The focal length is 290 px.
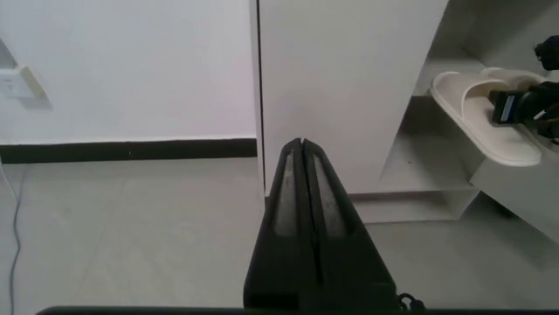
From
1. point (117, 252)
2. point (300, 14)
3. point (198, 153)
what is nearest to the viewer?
point (300, 14)

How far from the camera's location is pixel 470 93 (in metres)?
0.320

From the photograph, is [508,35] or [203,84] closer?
[508,35]

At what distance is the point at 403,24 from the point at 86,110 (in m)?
0.535

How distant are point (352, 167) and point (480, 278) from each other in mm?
309

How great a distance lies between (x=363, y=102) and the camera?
0.326 m

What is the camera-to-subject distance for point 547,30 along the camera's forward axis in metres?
0.328

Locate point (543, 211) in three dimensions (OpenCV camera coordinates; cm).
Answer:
(35.1, 6.6, 36.4)

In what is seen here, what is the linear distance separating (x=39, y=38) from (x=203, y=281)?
45.4 centimetres

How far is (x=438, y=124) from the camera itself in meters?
0.537

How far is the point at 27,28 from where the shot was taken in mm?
424

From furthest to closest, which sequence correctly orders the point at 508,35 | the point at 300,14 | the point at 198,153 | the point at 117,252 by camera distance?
the point at 198,153 → the point at 117,252 → the point at 508,35 → the point at 300,14

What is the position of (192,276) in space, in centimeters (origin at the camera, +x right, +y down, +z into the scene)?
(-13.4, 18.3, 44.9)

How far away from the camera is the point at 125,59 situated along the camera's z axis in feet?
1.517

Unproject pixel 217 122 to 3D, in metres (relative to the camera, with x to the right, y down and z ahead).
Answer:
(-0.116, -0.076, 0.552)

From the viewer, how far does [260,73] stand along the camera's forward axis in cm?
29.4

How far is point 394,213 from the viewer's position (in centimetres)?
53.2

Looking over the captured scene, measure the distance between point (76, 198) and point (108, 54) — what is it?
280 mm

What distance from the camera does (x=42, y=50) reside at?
0.445 meters

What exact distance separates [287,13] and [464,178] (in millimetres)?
406

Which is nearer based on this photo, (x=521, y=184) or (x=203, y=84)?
(x=521, y=184)

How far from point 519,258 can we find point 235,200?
1.705 ft

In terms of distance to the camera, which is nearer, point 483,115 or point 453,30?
point 483,115
